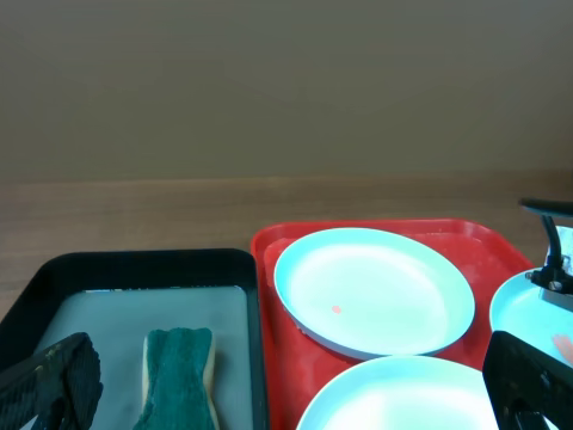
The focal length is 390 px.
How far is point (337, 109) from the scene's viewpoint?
606mm

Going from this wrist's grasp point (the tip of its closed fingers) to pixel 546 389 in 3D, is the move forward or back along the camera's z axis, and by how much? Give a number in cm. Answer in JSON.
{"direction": "back", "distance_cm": 2.3}

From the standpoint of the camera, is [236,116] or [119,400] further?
[236,116]

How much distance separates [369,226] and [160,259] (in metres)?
0.251

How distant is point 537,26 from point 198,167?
57.4 centimetres

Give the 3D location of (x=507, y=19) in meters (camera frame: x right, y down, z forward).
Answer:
(0.338, -0.298, 0.581)

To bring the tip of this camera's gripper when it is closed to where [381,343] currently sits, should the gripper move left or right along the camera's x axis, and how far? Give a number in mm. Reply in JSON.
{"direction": "right", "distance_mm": 80}

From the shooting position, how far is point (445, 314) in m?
0.354

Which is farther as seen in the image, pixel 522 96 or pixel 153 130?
pixel 522 96

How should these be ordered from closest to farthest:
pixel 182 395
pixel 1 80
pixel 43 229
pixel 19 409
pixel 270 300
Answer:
1. pixel 19 409
2. pixel 182 395
3. pixel 270 300
4. pixel 43 229
5. pixel 1 80

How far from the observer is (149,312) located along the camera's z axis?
345 mm

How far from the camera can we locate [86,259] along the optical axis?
356 millimetres

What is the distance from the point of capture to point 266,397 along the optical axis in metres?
0.229

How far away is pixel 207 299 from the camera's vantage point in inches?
14.28

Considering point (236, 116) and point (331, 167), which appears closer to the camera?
point (236, 116)

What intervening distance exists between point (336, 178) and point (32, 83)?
456 mm

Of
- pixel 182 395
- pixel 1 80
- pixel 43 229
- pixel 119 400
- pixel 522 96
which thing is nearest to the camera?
pixel 182 395

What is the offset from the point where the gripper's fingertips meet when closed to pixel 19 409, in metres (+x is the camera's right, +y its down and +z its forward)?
(-0.049, 0.001, -0.025)

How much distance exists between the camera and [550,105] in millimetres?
661

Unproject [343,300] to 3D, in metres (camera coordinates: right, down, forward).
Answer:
(0.054, 0.082, 0.370)

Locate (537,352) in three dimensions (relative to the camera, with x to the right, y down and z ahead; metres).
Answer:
(0.052, 0.028, 0.078)

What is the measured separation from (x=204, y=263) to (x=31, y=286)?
0.142 meters

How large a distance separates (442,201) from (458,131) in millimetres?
155

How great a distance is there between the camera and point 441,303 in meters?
0.368

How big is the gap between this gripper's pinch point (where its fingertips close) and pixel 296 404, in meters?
0.205

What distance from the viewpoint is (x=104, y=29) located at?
0.508m

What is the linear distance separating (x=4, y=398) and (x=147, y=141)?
22.09 inches
